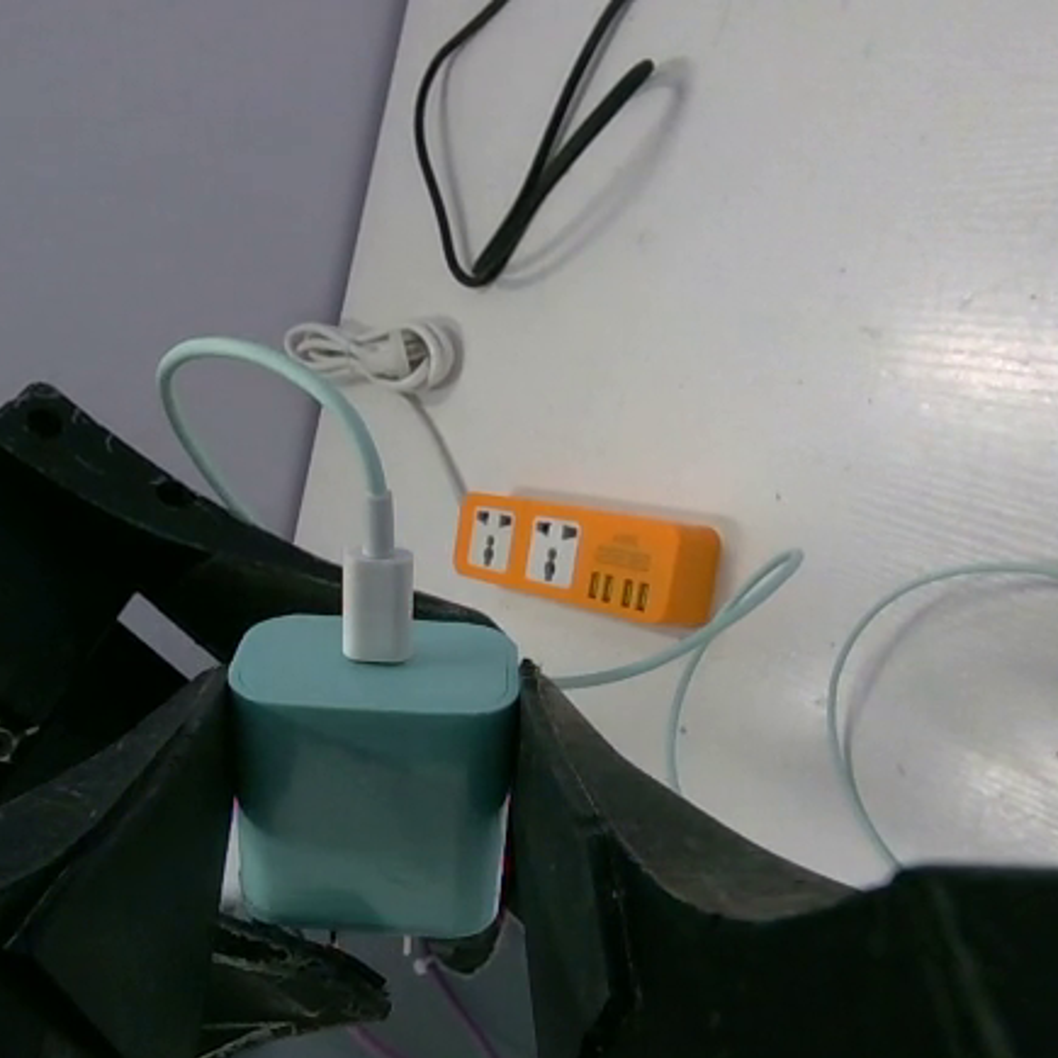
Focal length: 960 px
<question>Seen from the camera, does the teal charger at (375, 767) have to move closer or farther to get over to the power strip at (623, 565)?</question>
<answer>Farther.</answer>
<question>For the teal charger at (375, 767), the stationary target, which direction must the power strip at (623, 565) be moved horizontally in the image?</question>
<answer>Left.</answer>
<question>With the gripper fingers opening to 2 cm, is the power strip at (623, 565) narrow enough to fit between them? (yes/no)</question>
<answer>No.</answer>
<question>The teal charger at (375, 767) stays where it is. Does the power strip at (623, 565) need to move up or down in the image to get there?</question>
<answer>Down.</answer>
